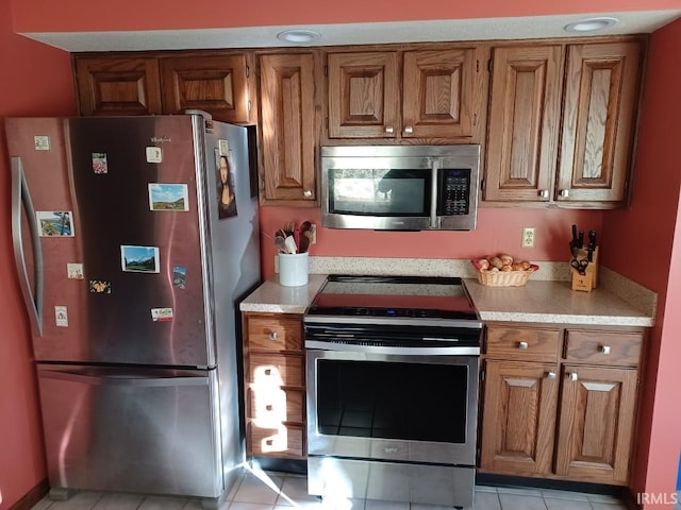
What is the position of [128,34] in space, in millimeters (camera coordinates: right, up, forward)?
(-916, 953, 1988)

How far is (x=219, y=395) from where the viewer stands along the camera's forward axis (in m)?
2.06

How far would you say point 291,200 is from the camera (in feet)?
7.77

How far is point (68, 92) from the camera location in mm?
2275

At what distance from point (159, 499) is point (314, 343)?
42.9 inches

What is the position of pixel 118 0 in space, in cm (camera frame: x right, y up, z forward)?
(-92, 106, 191)

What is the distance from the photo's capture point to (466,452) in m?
2.02

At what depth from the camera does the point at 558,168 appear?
85.4 inches

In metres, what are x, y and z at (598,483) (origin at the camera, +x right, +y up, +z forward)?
(1.21, -1.08, 2.17)

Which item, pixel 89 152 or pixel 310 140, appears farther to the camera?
pixel 310 140

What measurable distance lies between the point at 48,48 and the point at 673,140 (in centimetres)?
273

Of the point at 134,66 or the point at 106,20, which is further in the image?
the point at 134,66

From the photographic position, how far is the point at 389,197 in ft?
7.29

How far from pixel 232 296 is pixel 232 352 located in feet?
0.88

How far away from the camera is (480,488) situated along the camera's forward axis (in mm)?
2248

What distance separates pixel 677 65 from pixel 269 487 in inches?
101

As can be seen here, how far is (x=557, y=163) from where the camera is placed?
2166 millimetres

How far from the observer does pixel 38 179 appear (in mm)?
1872

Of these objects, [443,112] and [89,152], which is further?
[443,112]

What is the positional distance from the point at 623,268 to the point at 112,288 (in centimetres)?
235

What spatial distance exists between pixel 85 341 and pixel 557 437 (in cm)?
213
